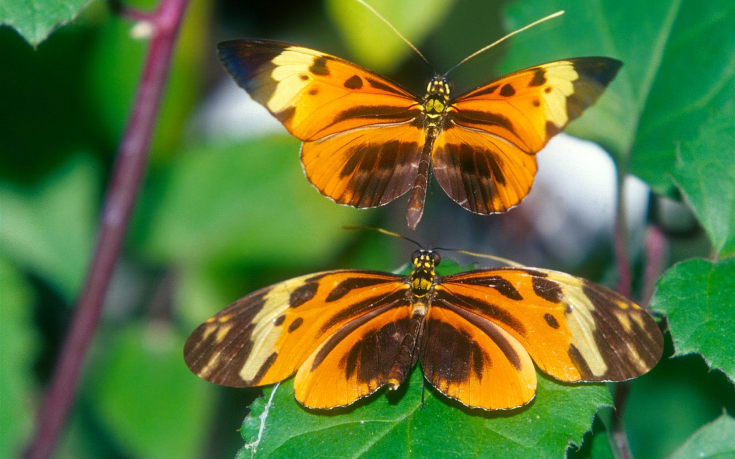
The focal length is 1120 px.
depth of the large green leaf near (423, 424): 17.3 centimetres
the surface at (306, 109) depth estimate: 18.7 centimetres
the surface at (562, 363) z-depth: 17.1 centimetres
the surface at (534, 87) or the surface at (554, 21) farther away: the surface at (554, 21)
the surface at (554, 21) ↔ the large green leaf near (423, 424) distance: 9.3 centimetres
